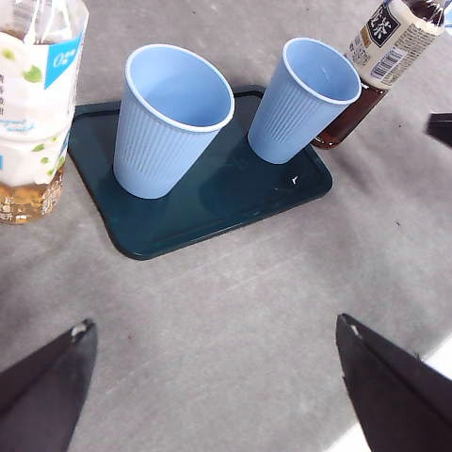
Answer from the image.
Prompt: how much to nudge the hand left or right for the bottle seen at (402, 27)
Measure in m.
Response: 0.17 meters right

Prompt: How far is the tray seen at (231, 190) from my fingertips, in m?
Response: About 0.31 meters

Prompt: Need the left-right offset of the blue cup seen at (282, 117) wrt the fingertips. Measure in m.
Response: 0.06 meters right

Prompt: How far ahead of your fingertips is the blue cup seen at (282, 117), counting only the way the gripper faces, in m?
Response: About 0.32 meters

Prompt: How far forward of the tool tip is the bottle seen at (402, 27), along the tool axis, in m?
Response: About 0.33 meters

